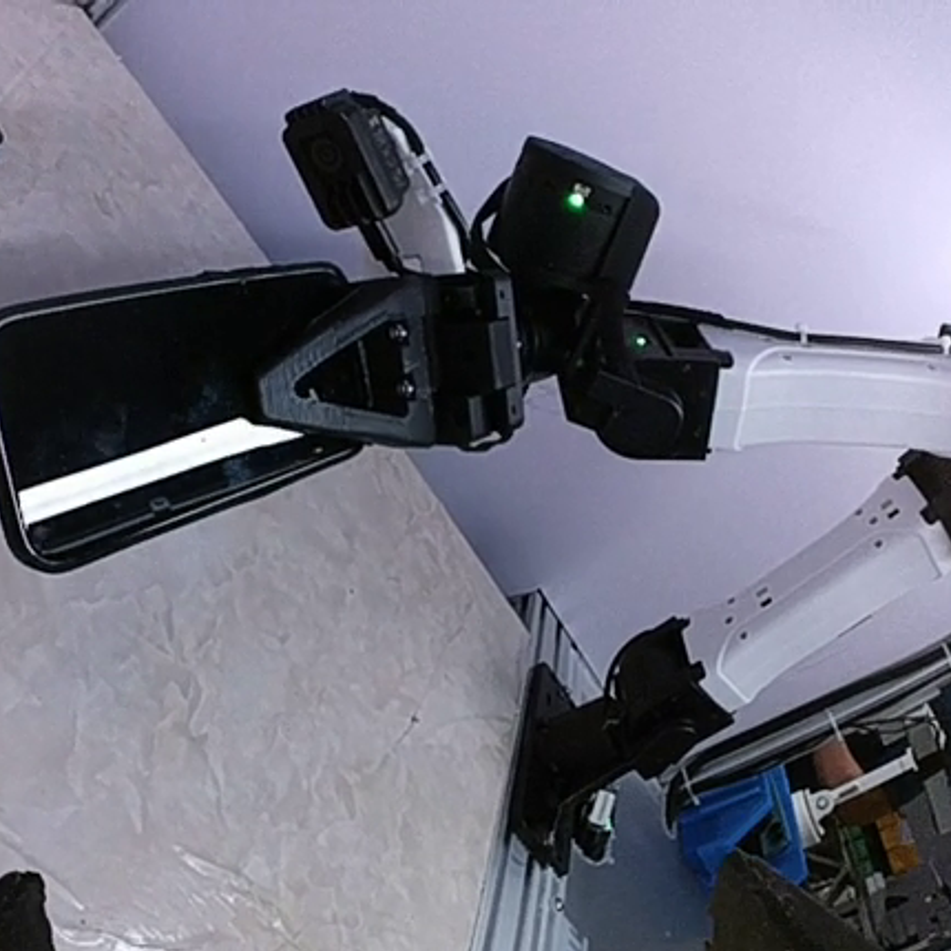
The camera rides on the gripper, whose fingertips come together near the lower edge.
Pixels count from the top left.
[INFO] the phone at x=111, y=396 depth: 0.217 m.
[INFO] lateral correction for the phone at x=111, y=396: Left.
